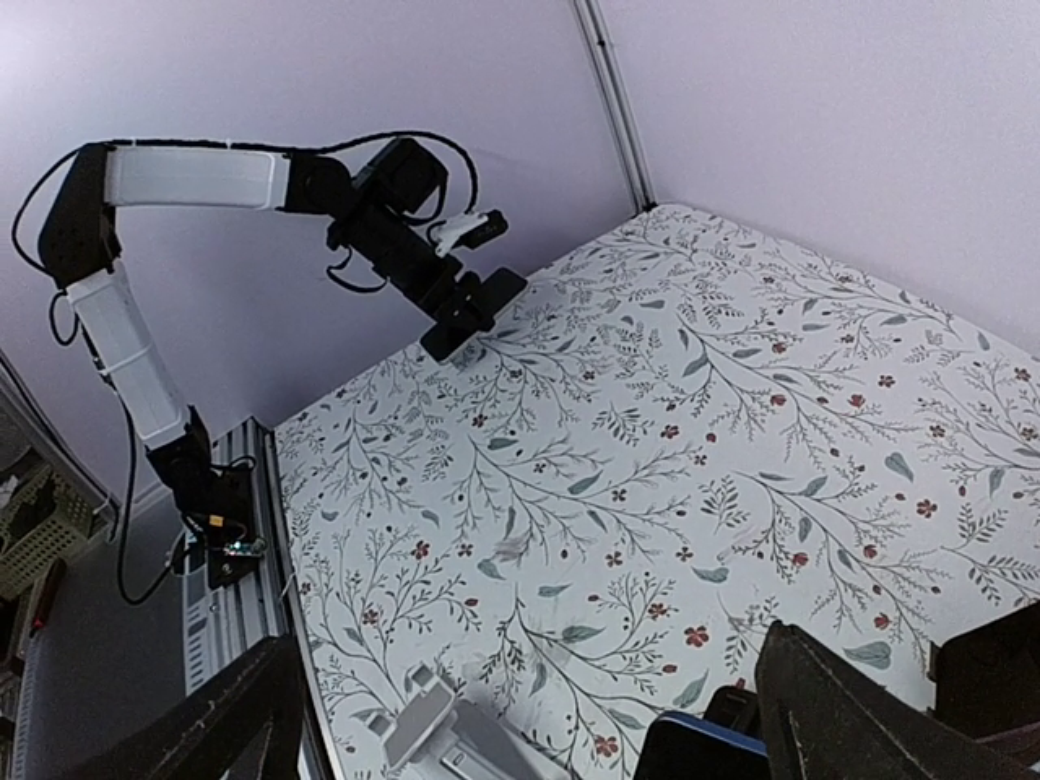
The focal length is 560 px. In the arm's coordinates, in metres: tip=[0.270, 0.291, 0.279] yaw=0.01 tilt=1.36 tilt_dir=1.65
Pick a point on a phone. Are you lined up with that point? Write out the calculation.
Phone: pixel (684, 746)
Spot straight below the gripper: below the image
Error right in the image ≈ 0.018 m
Error up in the image ≈ 0.017 m
Image right, in the arm's axes = (cos(yaw), sin(yaw)) = (cos(0.01), sin(0.01)) = (1.000, 0.010)
Image up, in the arm's axes = (-sin(yaw), cos(yaw)) = (-0.010, 1.000)
Move = error right × image right + error up × image up = 0.018 × (1.000, 0.010) + 0.017 × (-0.010, 1.000) = (0.018, 0.017) m
Target = tip + move = (0.270, 0.291) + (0.018, 0.017) = (0.288, 0.308) m
Distance to move = √(0.018² + 0.017²) = 0.025 m
Lined up (within 0.02 m)? 0.025 ≥ 0.02, so no
